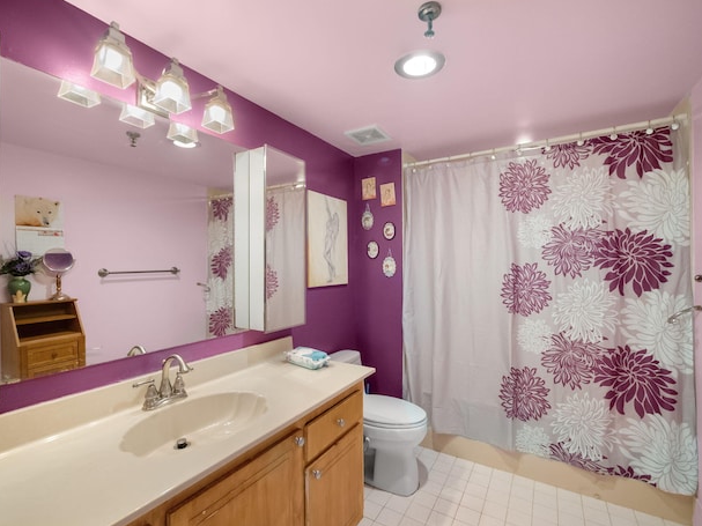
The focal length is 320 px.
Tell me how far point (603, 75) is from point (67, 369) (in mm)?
2426

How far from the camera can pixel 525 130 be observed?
2009 mm

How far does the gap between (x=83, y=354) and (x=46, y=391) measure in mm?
134

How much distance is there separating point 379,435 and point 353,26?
1976mm

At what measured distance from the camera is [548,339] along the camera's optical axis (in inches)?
77.6

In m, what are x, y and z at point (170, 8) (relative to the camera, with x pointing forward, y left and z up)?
(1.08, 0.61, 0.85)

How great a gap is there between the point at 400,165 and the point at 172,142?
1.55 m

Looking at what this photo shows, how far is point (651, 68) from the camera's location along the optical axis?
4.62 feet

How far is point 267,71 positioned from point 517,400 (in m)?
2.35

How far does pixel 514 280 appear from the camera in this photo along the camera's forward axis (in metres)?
2.08

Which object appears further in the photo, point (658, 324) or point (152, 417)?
point (658, 324)

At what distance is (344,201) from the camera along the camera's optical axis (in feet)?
7.99

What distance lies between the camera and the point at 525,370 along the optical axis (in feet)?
6.65

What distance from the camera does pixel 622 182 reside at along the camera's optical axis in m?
1.82

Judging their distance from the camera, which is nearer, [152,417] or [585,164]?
[152,417]

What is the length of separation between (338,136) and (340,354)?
151cm

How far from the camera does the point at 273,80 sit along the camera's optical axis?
1.51m

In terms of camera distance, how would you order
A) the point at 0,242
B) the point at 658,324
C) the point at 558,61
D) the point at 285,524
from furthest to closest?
the point at 658,324, the point at 558,61, the point at 285,524, the point at 0,242

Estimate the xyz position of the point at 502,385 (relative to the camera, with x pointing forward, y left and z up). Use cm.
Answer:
(209, -100, -81)

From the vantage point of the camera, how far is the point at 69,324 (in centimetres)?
106

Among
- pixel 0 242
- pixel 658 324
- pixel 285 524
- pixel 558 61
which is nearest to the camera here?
pixel 0 242

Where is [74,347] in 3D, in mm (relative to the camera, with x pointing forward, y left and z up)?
(1060, 927, -284)

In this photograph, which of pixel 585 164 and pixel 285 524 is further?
pixel 585 164
